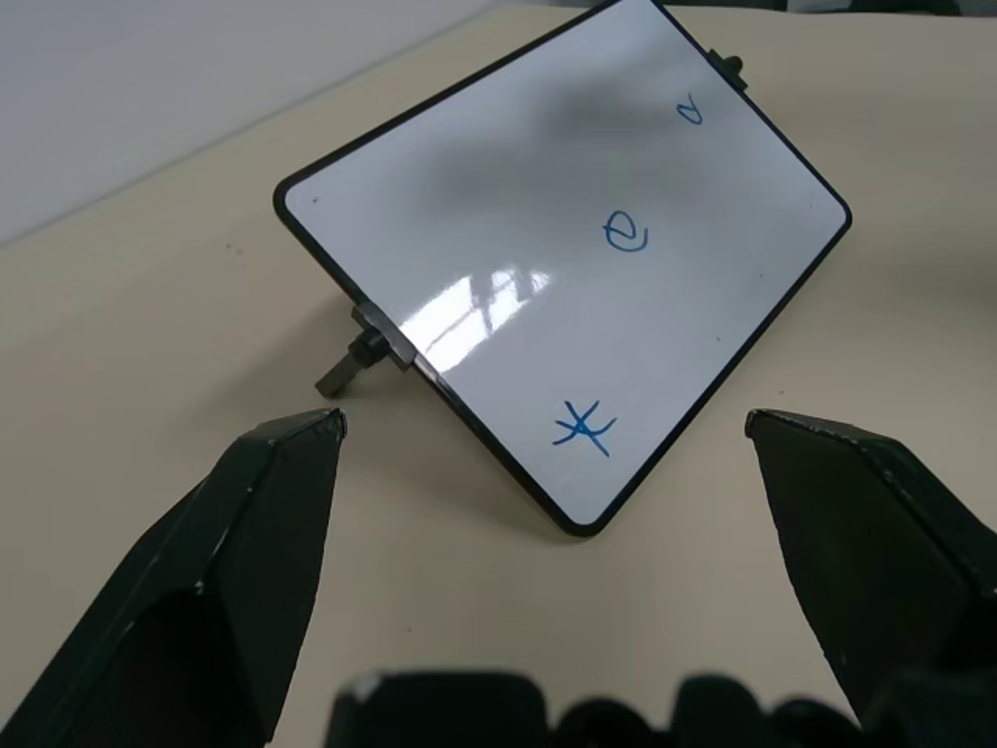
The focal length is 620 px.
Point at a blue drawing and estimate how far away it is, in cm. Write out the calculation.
Pixel: (617, 217)
Edges: (608, 220), (643, 248)
Size in pixels = √((643 - 608)² + (248 - 220)²) = 45 px
True size ≈ 2.1 cm
Depth = focal length · true size / size in pixels = 620 · 2.1 / 45 = 28.9 cm
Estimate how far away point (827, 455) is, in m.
0.081
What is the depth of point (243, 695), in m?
0.066
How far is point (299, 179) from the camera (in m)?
0.234
